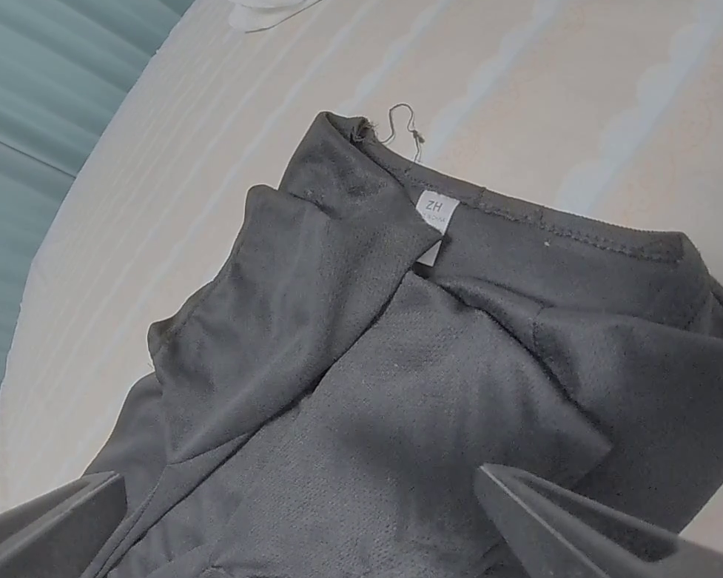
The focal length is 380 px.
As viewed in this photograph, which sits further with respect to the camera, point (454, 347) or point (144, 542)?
point (144, 542)

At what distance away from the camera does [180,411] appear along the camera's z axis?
204mm

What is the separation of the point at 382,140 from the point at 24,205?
5.908 feet

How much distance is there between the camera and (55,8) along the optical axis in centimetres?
87.6

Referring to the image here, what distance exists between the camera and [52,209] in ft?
4.320

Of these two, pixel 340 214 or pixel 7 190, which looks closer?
pixel 340 214

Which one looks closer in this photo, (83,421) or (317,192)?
(317,192)

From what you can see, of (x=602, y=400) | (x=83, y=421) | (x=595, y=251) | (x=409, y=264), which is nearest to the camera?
(x=602, y=400)

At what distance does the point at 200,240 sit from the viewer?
293mm

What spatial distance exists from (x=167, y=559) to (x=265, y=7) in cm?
49.6

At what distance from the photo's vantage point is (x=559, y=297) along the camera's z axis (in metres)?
0.125

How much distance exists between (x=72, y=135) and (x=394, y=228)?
5.396 ft

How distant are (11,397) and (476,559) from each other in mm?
1028

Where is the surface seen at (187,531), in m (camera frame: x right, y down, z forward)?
(-0.093, 0.139, 0.180)

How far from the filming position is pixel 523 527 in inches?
2.95

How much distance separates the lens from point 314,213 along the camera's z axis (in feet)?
0.674

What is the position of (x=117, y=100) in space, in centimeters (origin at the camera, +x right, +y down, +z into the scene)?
(-93.3, -75.4, 121.2)

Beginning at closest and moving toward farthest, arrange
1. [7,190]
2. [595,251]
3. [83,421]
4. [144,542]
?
[595,251] → [144,542] → [83,421] → [7,190]

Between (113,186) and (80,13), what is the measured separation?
102.2cm

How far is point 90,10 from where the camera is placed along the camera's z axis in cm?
95.4

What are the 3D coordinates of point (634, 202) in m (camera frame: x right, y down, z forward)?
(0.098, -0.030, 0.123)

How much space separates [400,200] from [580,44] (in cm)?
11.5

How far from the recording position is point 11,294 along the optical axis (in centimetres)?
142.7
